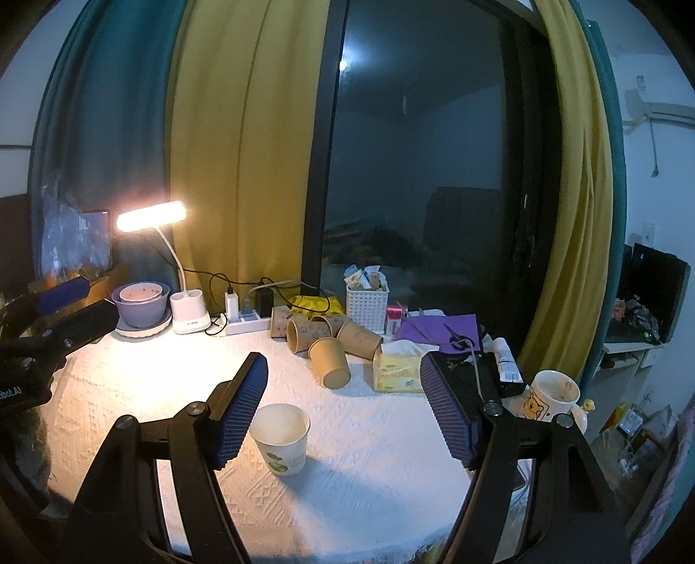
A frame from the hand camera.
Of the surface at (386, 323) and the surface at (449, 290), which lies nearer to the camera? Reply in plain English. Between the surface at (386, 323) and the surface at (449, 290), the one that comes first in depth is the surface at (386, 323).
Quick one: depth of the surface at (159, 339)? Reply in plain English. In this image, the depth of the surface at (159, 339) is roughly 51 cm.
Report the depth value at the surface at (292, 147). Reply in plain English. Seen from the camera, the surface at (292, 147) lies at a depth of 53 cm.
